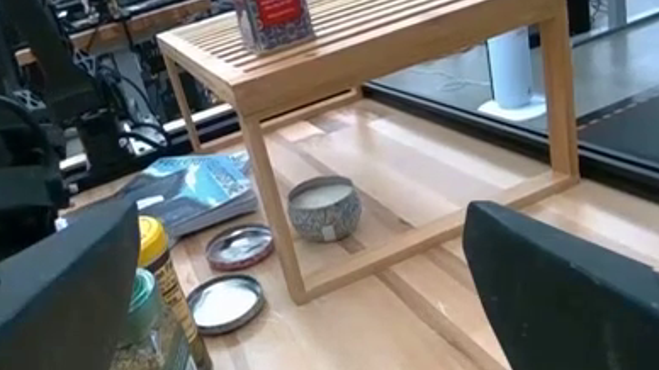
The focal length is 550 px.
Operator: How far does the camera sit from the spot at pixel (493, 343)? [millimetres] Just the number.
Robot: 334
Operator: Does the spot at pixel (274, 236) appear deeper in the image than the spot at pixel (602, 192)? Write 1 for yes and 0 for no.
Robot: 0
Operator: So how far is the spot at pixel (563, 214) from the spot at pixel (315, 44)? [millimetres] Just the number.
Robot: 224
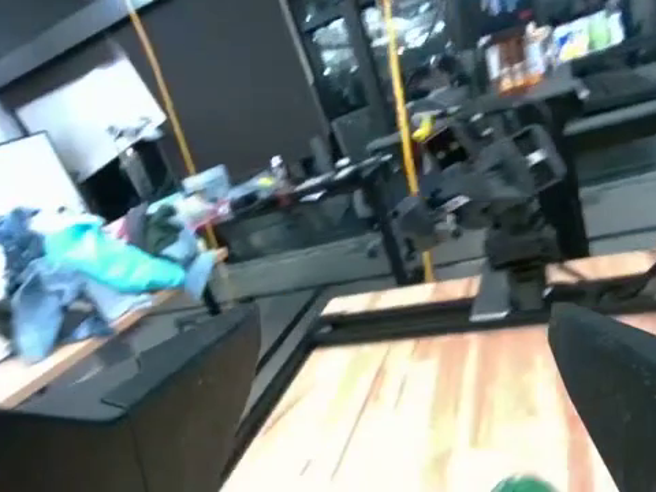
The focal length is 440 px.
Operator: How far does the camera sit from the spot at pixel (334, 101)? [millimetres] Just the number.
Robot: 2899
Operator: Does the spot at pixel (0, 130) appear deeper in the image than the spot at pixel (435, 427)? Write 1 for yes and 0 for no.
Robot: 1
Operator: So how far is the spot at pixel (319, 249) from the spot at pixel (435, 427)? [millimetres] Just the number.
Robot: 3062
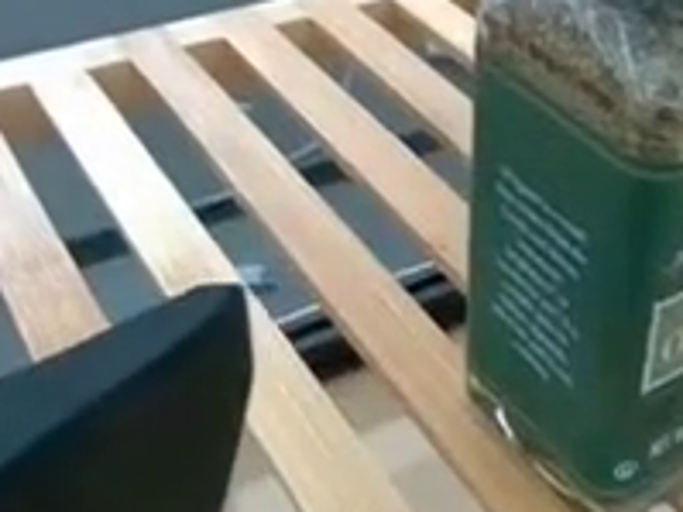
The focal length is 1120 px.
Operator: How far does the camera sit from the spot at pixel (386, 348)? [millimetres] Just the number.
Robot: 219
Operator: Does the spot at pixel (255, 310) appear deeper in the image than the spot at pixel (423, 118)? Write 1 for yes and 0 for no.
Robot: 0
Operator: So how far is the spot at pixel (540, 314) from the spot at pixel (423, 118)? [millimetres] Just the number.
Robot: 125
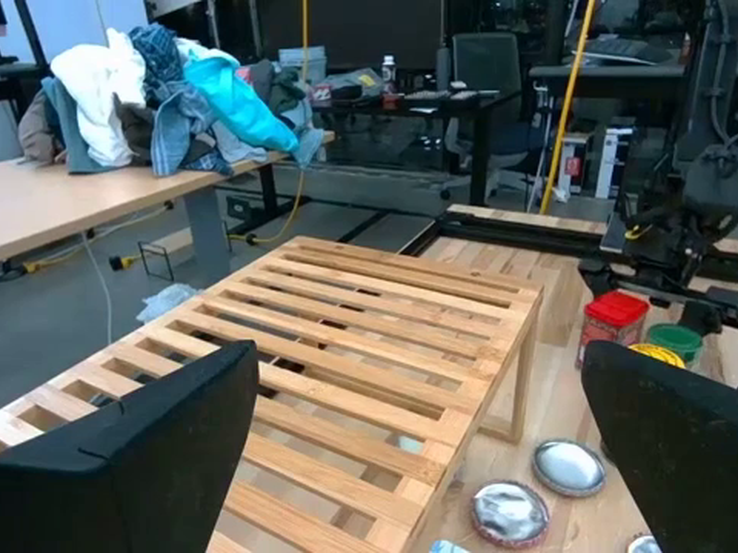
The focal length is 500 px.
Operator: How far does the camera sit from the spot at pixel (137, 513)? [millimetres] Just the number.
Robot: 63
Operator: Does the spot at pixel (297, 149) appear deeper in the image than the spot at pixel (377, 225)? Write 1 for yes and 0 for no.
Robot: 0
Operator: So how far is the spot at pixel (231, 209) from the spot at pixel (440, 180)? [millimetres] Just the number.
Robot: 1355
